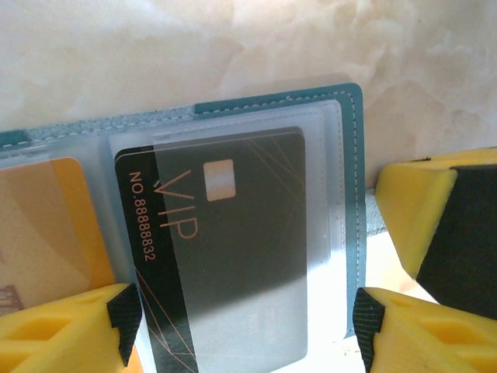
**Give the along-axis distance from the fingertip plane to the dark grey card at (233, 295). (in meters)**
0.009 m

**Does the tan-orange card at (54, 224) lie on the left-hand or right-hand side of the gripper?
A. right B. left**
B

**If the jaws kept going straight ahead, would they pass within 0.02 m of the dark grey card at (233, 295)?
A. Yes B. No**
A

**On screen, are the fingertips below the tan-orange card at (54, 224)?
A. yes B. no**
A

